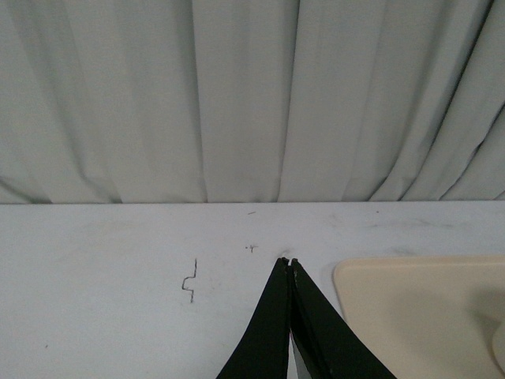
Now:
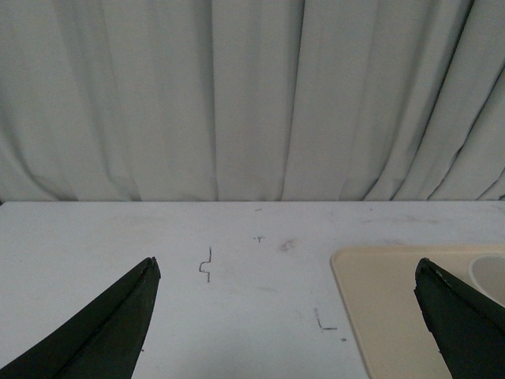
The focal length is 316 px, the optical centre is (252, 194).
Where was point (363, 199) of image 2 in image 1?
[369, 199]
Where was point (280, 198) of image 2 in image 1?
[276, 199]
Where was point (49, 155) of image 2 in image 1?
[12, 154]
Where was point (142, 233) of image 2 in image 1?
[120, 241]
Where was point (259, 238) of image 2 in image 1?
[252, 247]
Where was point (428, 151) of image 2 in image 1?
[445, 148]
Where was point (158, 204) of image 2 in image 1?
[140, 207]
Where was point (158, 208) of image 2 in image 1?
[141, 212]
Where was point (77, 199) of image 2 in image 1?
[51, 201]
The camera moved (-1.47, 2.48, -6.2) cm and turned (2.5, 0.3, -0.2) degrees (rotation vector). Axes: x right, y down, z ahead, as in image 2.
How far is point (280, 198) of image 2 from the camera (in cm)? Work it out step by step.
Same point in image 1: (276, 199)
Lens distortion: small
Corrected for the turn = (276, 199) rotated by (-2.5, -0.3, 0.2) degrees = (274, 213)
Parallax in y = 213 - 198 = 15 px
Pixels from centre = 213 - 194 = 19 px
Depth = (focal length * move down - pixels from centre * move ahead) / parallax = (316 * 2.48 - 19 * (-6.2)) / 15 = (783.68 - (-117.8)) / 15 = 901.48 / 15 = 60.1 cm
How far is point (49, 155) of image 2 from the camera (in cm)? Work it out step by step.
Same point in image 1: (12, 154)
Lens distortion: small
Corrected for the turn = (12, 154) rotated by (-2.5, -0.3, 0.2) degrees = (11, 167)
Parallax in x = 11 - 49 = -38 px
Pixels from centre = 11 - 252 = -241 px
Depth = (focal length * move right - pixels from centre * move ahead) / parallax = (316 * (-1.47) - (-241) * (-6.2)) / (-38) = (-464.52 - 1494.2) / (-38) = -1958.72 / (-38) = 51.5 cm
